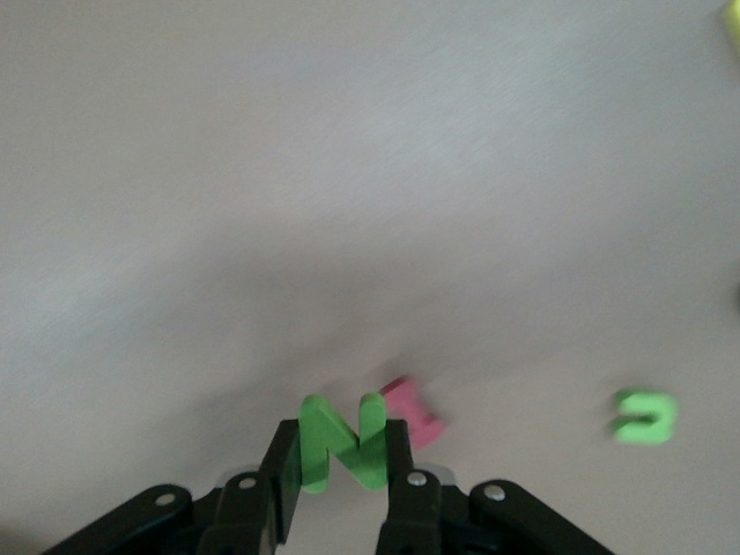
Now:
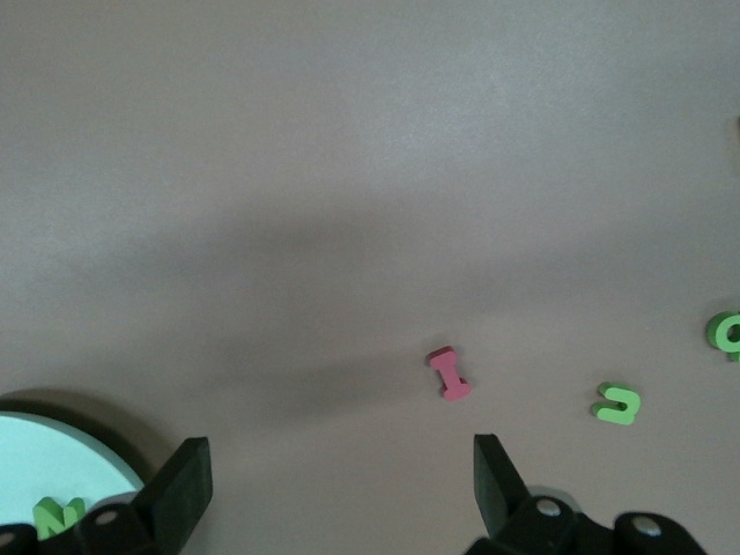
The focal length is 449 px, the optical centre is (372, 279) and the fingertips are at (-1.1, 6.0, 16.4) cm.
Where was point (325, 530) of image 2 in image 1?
out of view
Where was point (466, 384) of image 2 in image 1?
[438, 420]
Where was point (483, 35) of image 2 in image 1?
out of view
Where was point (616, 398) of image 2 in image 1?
[639, 409]
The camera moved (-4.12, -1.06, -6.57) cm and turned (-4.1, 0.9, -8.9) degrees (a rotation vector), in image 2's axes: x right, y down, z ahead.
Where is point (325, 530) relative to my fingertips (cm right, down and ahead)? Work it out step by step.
Same point in image 1: out of view, so can't triangulate
Depth ≈ 31.4 cm
Right of the camera = (x - centre x) · depth / focal length = (325 - 372) · 31.4 / 449 = -3.3 cm
Down from the camera = (y - centre y) · depth / focal length = (530 - 279) · 31.4 / 449 = 17.6 cm
From the fingertips = (right, down, depth) - fingertips = (-3.3, 17.6, 31.4) - (-1.1, 6.0, 16.4) = (-2.2, 11.6, 15.0) cm
Would the fingertips close on that exact spot? no
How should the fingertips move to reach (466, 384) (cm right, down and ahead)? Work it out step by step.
Same point in image 1: (438, 420)
Lens distortion: small
With the camera's turn undone = (438, 420) rotated by (4.1, -0.9, 8.9) degrees = (410, 393)
Disparity in x = 410 - 466 = -56 px
Pixels from centre = 410 - 372 = 38 px
Depth = (focal length · move right - pixels from centre · move ahead) / disparity = (449 · (-4.12) - 38 · (-6.57)) / (-56) = (-1849.88 - (-249.66)) / (-56) = -1600.22 / (-56) = 28.6 cm
Right of the camera = (x - centre x) · depth / focal length = (466 - 372) · 28.6 / 449 = 6.0 cm
Down from the camera = (y - centre y) · depth / focal length = (384 - 279) · 28.6 / 449 = 6.7 cm
From the fingertips = (right, down, depth) - fingertips = (6.0, 6.7, 28.6) - (-1.1, 6.0, 16.4) = (7.1, 0.7, 12.2) cm
Would the fingertips close on that exact spot? no
